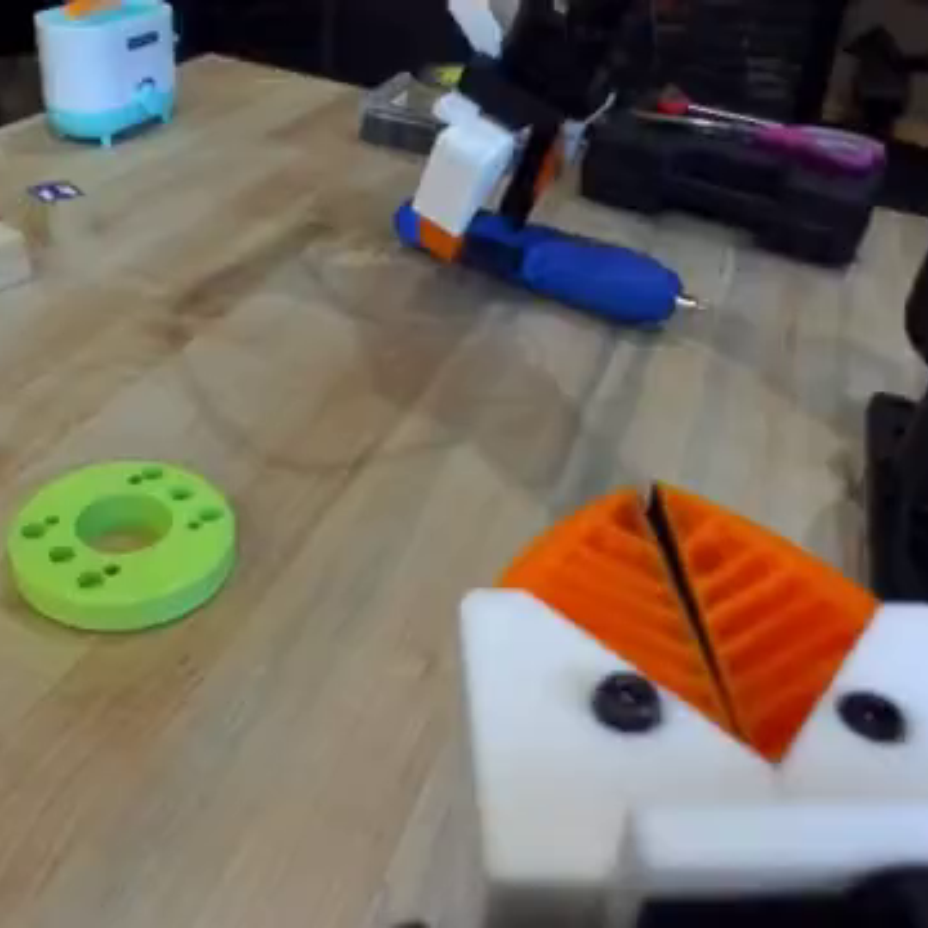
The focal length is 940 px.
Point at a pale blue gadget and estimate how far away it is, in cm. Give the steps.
Position in the image: (109, 65)
Edge pixels: (42, 73), (176, 73)
Size in the image = 176 − 42 = 134 px
True size ≈ 11.5 cm
Distance from the camera = focal length × true size ÷ size in the image = 940 × 11.5 ÷ 134 = 80.7 cm
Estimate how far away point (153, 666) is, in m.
0.353
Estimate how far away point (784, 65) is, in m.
1.596
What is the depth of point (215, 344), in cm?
54.4
